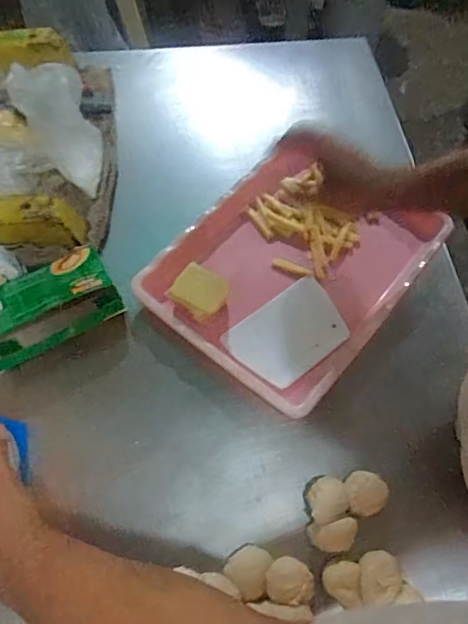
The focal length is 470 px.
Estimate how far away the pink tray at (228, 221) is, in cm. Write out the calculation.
Opposite edges: (440, 214), (282, 414)
Actual size ≈ 34.7 cm
Apparent size = sqrt((440 - 282)^2 + (414 - 214)^2) = 255 px
Distance from the camera = focal length * actual size / apparent size = 470 * 34.7 / 255 = 64.0 cm
